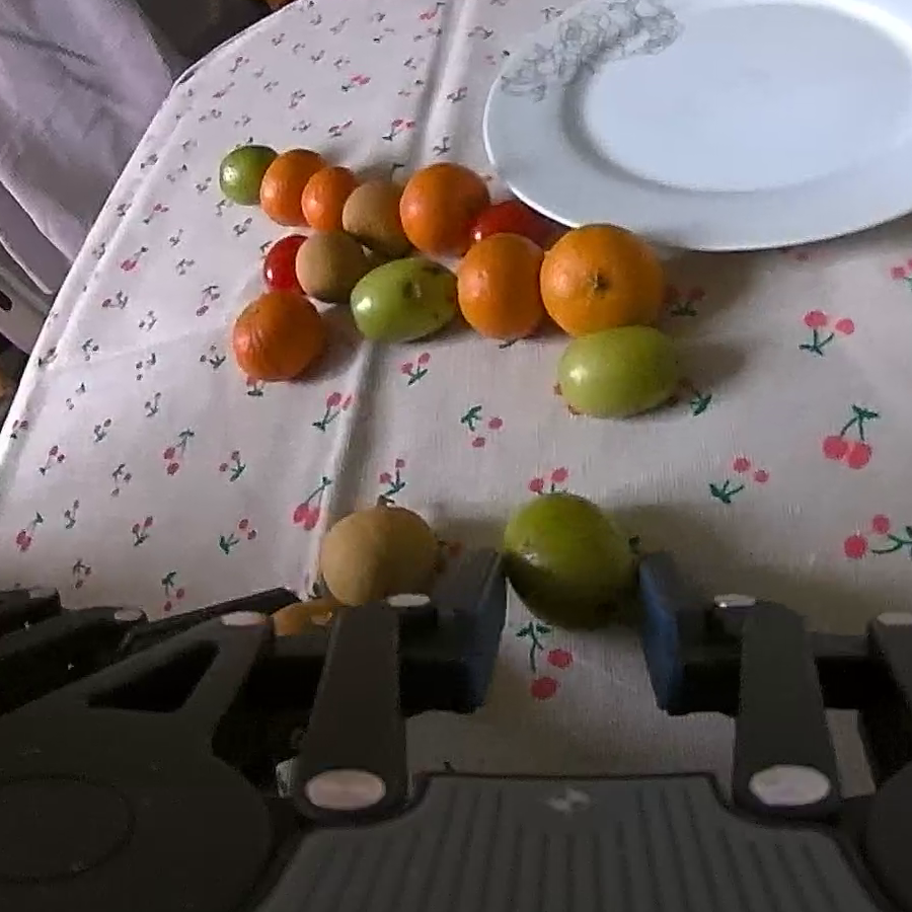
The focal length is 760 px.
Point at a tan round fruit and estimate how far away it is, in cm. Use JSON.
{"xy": [376, 552], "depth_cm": 16.4}
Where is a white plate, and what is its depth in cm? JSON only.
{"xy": [737, 99], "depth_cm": 25.9}
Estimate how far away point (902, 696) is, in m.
0.069
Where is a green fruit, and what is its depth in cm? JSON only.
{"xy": [624, 370], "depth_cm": 18.7}
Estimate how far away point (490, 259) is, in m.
0.213
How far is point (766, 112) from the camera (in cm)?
25.0
